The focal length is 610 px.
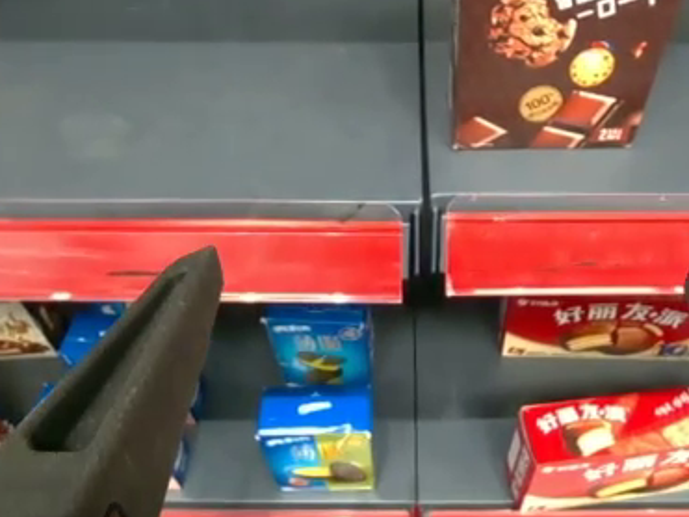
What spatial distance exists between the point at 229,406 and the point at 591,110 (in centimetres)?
55.9

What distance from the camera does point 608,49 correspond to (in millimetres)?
268

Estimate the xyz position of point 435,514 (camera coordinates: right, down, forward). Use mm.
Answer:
(98, 276, 635)

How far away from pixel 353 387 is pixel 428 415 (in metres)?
0.16

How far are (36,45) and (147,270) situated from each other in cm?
19.0

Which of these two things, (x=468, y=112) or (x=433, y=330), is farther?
(x=433, y=330)

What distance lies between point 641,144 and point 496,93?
9.0 cm

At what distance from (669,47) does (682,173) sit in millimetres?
120

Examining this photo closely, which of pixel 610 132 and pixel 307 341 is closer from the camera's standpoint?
pixel 610 132

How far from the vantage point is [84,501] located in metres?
0.07

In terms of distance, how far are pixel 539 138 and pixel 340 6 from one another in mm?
185

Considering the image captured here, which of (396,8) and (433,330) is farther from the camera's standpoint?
(433,330)

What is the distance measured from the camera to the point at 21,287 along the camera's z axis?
0.31 meters

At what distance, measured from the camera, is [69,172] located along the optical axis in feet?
1.03

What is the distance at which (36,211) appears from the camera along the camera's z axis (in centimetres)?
30.3

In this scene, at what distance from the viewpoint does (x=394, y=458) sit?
2.190 feet

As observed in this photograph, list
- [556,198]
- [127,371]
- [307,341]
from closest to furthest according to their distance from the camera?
1. [127,371]
2. [556,198]
3. [307,341]

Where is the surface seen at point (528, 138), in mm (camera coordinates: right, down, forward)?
(94, -61, 305)

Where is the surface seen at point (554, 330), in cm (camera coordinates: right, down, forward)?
(24.7, 8.5, 69.2)

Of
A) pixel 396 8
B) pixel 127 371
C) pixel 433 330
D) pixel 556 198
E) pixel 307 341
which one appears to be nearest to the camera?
pixel 127 371

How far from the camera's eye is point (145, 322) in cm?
10.2

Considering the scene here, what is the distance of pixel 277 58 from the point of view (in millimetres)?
377

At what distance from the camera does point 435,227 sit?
293 mm
